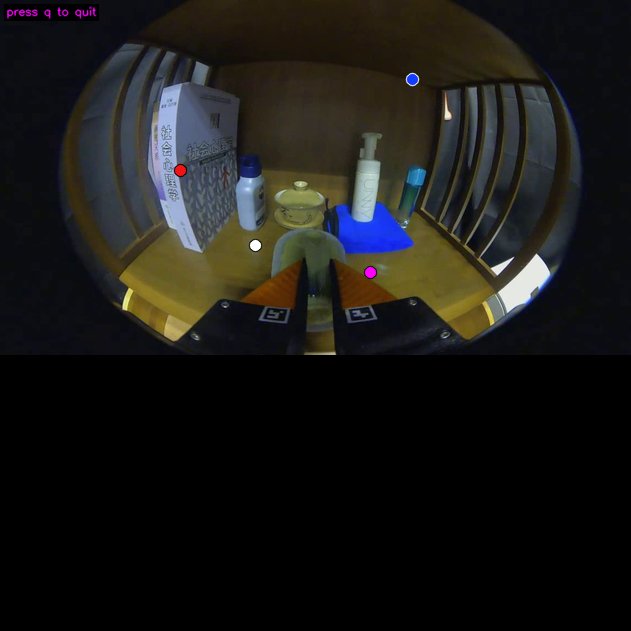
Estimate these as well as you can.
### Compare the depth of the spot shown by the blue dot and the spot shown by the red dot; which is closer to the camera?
The spot shown by the red dot.

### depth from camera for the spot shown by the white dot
Approx. 9.4 inches.

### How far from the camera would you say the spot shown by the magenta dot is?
Approx. 7.8 inches.

